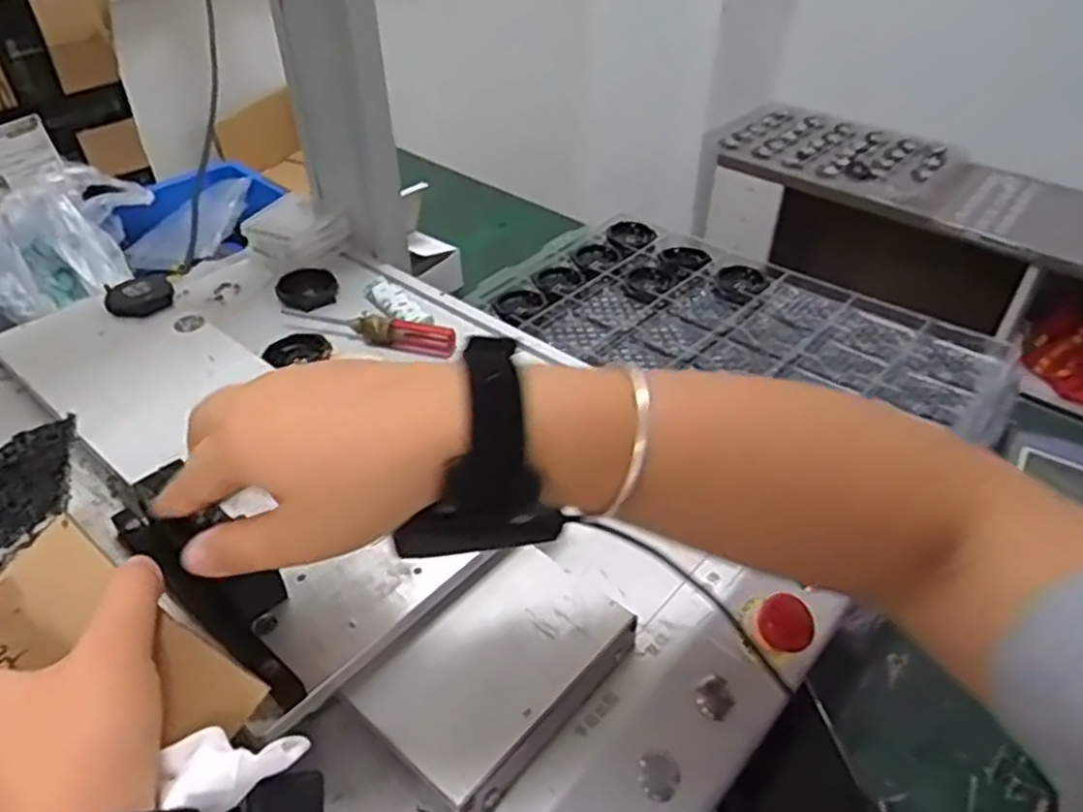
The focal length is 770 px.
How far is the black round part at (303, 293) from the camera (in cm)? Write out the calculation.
Edges: (275, 290), (338, 290)
Real size ~ 5.3 cm
Size in pixels = 338 - 275 = 63 px
Depth = focal length * real size / size in pixels = 770 * 5.3 / 63 = 64.8 cm
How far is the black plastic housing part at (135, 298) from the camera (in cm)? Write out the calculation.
Edges: (106, 310), (172, 284)
Real size ~ 5.4 cm
Size in pixels = sqrt((172 - 106)**2 + (310 - 284)**2) = 71 px
Depth = focal length * real size / size in pixels = 770 * 5.4 / 71 = 58.6 cm
